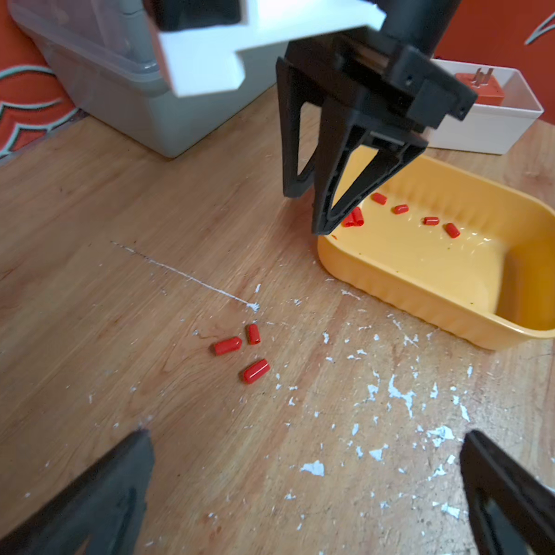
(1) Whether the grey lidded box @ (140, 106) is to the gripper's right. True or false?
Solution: false
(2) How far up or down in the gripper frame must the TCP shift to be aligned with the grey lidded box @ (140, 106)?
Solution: Move 83 millimetres up.
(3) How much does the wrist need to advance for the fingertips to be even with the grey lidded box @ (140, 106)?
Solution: Around 320 millimetres forward.
